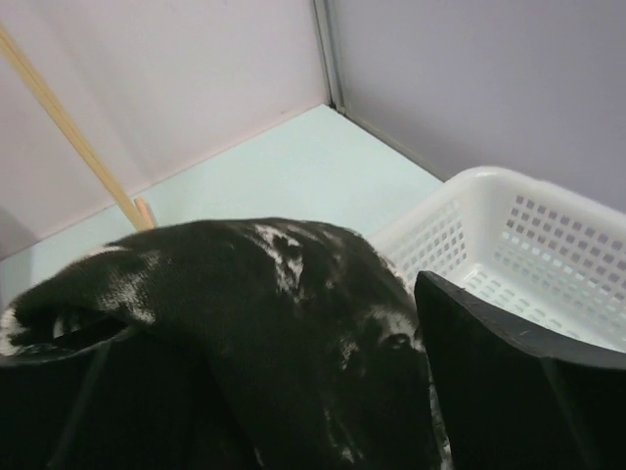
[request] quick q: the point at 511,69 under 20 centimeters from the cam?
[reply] no
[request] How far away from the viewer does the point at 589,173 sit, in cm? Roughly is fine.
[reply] 37
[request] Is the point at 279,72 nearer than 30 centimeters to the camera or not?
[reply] no
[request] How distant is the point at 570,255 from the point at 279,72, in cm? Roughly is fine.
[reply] 54
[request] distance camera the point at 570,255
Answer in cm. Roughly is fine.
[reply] 32
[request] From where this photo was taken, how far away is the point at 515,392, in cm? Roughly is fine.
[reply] 8
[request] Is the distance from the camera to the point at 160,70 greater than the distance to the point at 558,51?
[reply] yes
